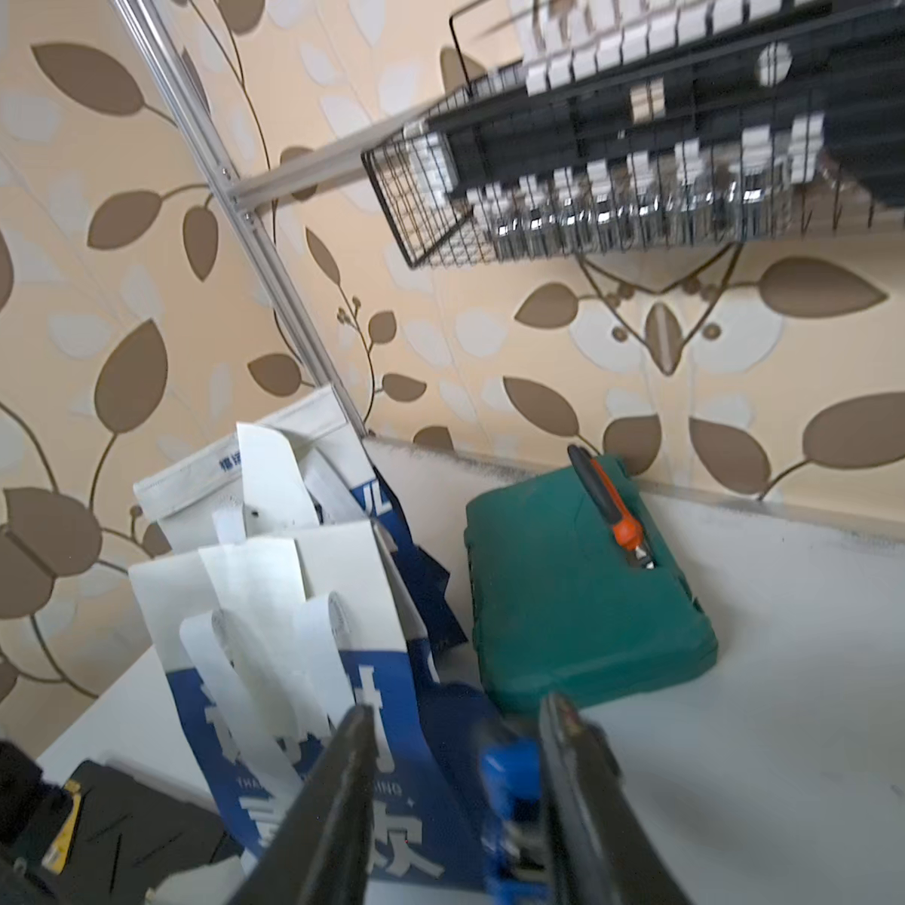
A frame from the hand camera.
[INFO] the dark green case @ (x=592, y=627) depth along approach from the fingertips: 25.7 centimeters.
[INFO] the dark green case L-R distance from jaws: Right: 12.1 centimeters.
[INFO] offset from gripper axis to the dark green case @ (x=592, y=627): Right: 12.1 centimeters and down: 23.3 centimeters.
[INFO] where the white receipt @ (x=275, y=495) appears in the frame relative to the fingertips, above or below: Above.
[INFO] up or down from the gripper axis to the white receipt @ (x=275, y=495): Down.
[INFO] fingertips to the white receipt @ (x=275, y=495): 37.7 centimeters.
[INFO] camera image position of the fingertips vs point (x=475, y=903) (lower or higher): Higher.
